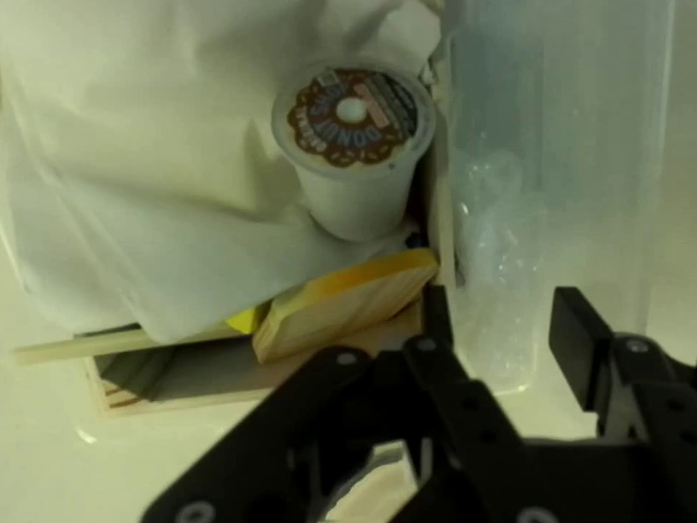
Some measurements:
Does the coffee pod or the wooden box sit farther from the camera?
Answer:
The wooden box
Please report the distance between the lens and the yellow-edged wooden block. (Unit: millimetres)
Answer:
170 millimetres
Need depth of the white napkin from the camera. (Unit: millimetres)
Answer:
154 millimetres
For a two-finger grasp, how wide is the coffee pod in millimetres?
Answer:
45 millimetres
